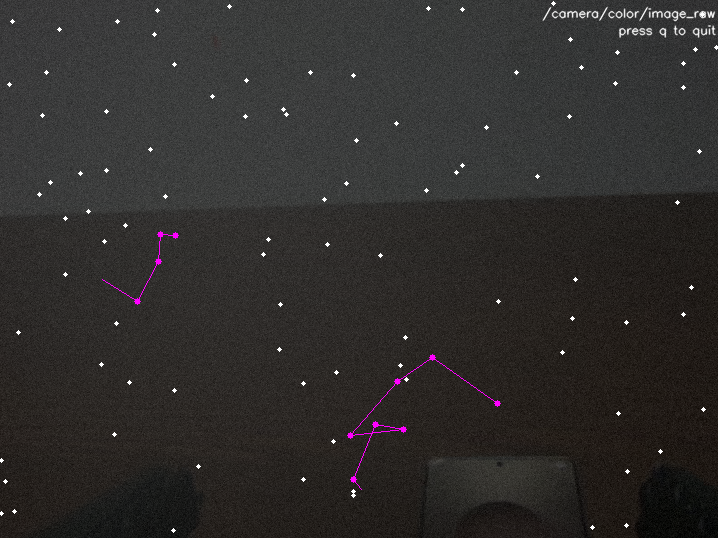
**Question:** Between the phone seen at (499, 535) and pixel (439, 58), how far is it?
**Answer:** approx. 0.428 metres

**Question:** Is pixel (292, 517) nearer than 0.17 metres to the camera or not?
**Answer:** nope

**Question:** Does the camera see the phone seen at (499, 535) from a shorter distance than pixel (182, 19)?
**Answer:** yep

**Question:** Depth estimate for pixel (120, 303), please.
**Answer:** approx. 0.490 metres

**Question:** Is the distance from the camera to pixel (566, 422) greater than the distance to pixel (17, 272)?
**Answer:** nope

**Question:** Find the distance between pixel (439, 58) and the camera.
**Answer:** approx. 0.546 metres

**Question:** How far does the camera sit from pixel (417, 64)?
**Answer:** approx. 0.551 metres

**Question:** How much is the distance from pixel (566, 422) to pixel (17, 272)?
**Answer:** approx. 0.490 metres

